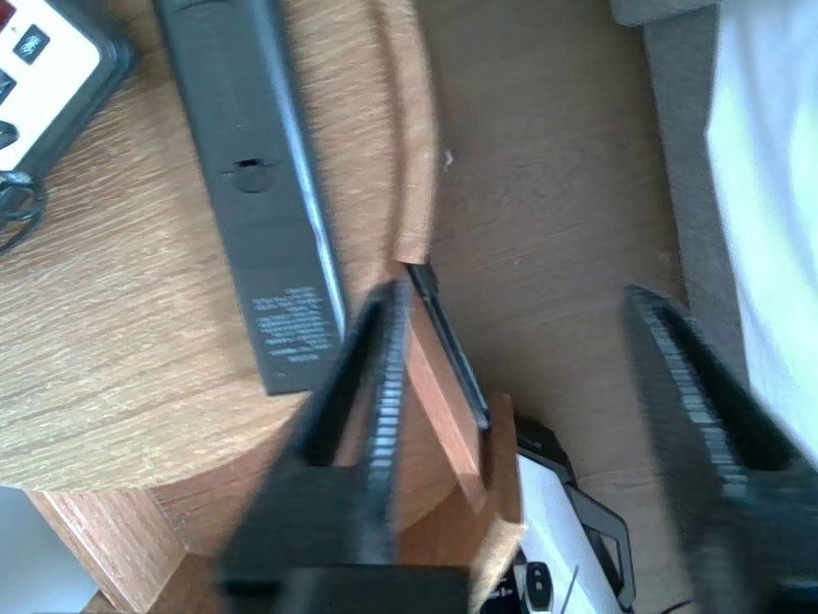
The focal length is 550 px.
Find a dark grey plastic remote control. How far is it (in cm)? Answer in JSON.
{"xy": [226, 41], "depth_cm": 21.0}
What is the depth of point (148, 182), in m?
0.249
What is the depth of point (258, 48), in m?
0.211
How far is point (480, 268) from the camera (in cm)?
86.7
